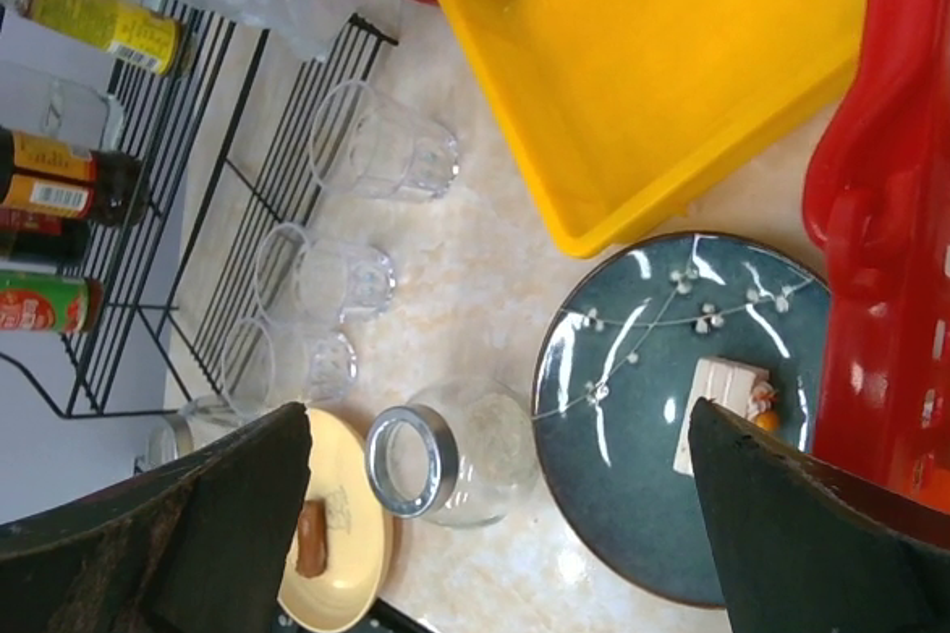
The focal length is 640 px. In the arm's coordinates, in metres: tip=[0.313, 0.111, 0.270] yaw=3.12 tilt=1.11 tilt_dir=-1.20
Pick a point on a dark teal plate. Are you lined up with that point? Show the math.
Dark teal plate: at (674, 300)
Where the gripper would land if lowered straight down: (775, 403)
Gap right in the image ≈ -0.060 m
Gap up in the image ≈ 0.062 m
Image right, in the arm's axes = (cos(yaw), sin(yaw)) = (cos(3.12), sin(3.12)) = (-1.000, 0.022)
Image up, in the arm's axes = (-sin(yaw), cos(yaw)) = (-0.022, -1.000)
Move = gap right × image right + gap up × image up = -0.060 × (-1.000, 0.022) + 0.062 × (-0.022, -1.000) = (0.059, -0.063) m
Goal = tip + move = (0.313, 0.111) + (0.059, -0.063) = (0.372, 0.048) m
Length of the move = √(0.059² + (-0.063)²) = 0.086 m
Lined up (within 0.02 m)? 0.086 ≥ 0.02, so no
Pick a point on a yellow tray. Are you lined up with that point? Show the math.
Yellow tray: at (641, 63)
Where the gripper would land if lowered straight down: (775, 403)
Gap right in the image ≈ -0.080 m
Gap up in the image ≈ 0.219 m
Image right, in the arm's axes = (cos(yaw), sin(yaw)) = (cos(3.12), sin(3.12)) = (-1.000, 0.022)
Image up, in the arm's axes = (-sin(yaw), cos(yaw)) = (-0.022, -1.000)
Move = gap right × image right + gap up × image up = -0.080 × (-1.000, 0.022) + 0.219 × (-0.022, -1.000) = (0.075, -0.221) m
Goal = tip + move = (0.313, 0.111) + (0.075, -0.221) = (0.388, -0.110) m
Length of the move = √(0.075² + (-0.221)²) = 0.233 m
Lined up (within 0.02 m)? 0.233 ≥ 0.02, so no
